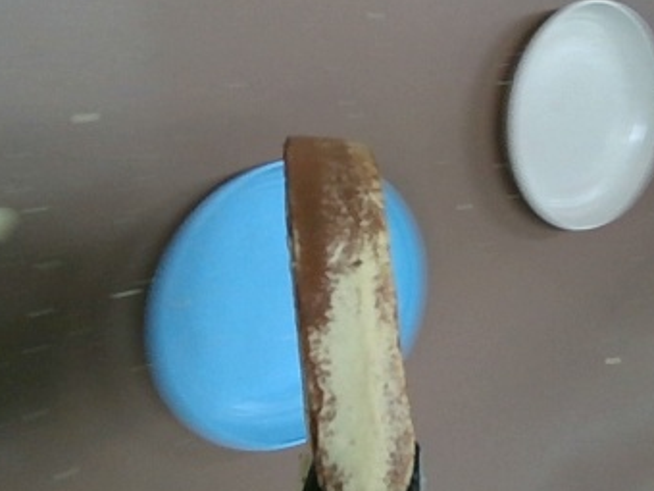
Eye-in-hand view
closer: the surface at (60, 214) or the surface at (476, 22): the surface at (60, 214)
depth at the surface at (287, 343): 53.1 cm
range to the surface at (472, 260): 61.3 cm
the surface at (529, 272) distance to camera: 65.3 cm
